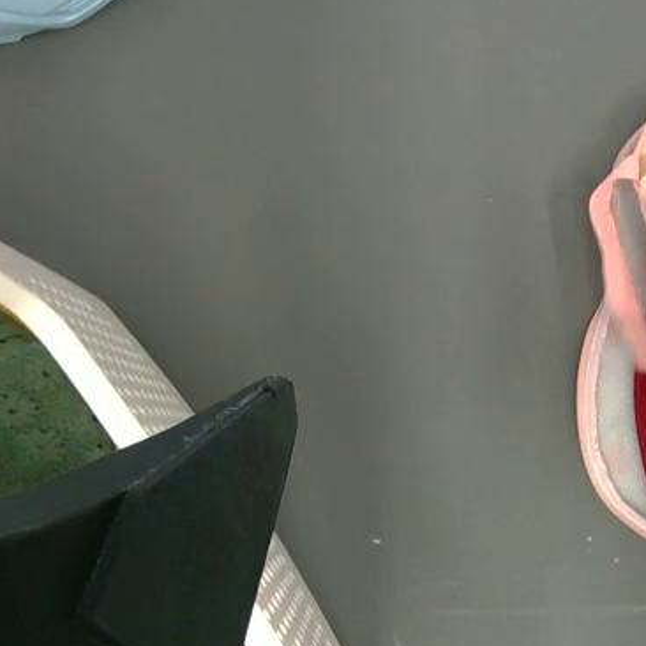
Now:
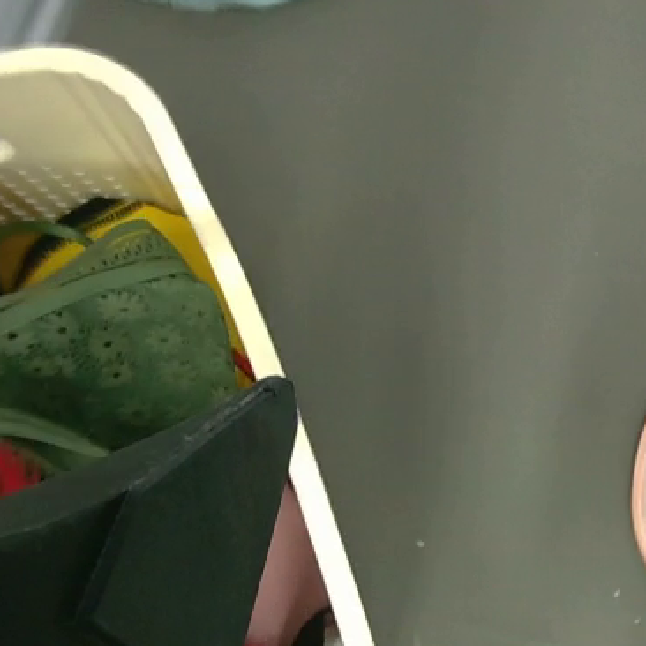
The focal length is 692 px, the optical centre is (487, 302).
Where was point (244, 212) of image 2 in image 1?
[107, 248]
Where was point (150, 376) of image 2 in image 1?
[9, 455]
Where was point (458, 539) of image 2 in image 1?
[413, 526]
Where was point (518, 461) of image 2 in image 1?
[456, 433]
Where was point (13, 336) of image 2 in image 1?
out of view
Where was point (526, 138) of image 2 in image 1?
[389, 97]
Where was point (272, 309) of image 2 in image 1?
[163, 342]
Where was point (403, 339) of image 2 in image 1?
[308, 339]
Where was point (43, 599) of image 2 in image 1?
on the gripper
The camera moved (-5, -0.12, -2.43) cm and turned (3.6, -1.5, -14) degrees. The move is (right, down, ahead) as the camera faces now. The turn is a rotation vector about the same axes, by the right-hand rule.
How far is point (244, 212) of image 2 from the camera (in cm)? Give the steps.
Same point in image 1: (107, 248)
Lens distortion: small
Without the rotation = (107, 248) rotated by (-3.6, 1.5, 14) degrees = (151, 205)
Parallax in x = 151 − 244 = -93 px
Pixels from centre = 151 − 487 = -336 px
Depth = (focal length × move right − pixels from centre × move ahead) ÷ parallax = (692 × (-5) − (-336) × (-2.43)) ÷ (-93) = (-3460 − 816.48) ÷ (-93) = -4276.48 ÷ (-93) = 46.0 cm
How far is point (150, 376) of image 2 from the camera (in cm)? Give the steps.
Same point in image 1: (9, 455)
Lens distortion: too large to triangulate
Estimated depth ≈ 30.7 cm
